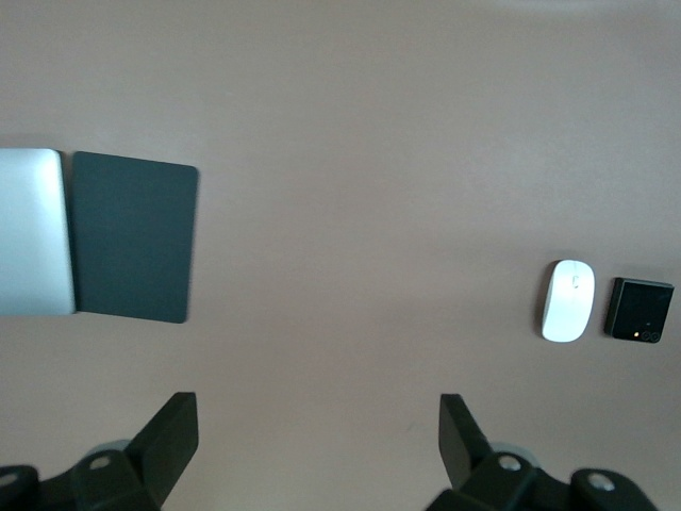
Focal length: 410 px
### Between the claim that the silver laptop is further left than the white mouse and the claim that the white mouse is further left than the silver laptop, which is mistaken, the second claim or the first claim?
The second claim

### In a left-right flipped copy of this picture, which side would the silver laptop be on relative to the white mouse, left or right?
Right

